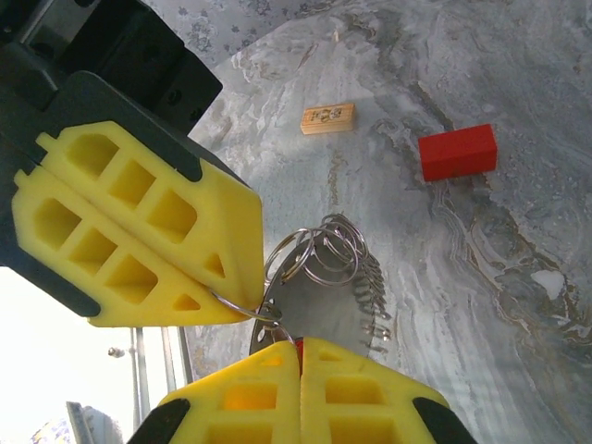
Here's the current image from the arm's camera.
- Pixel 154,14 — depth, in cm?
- 11.5 centimetres
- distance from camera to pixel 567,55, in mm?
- 344 millimetres
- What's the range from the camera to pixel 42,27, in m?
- 0.098 metres
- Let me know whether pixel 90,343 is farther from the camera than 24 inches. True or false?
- false
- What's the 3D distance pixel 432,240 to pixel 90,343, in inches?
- 14.5 inches
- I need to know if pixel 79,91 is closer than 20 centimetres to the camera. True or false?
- true
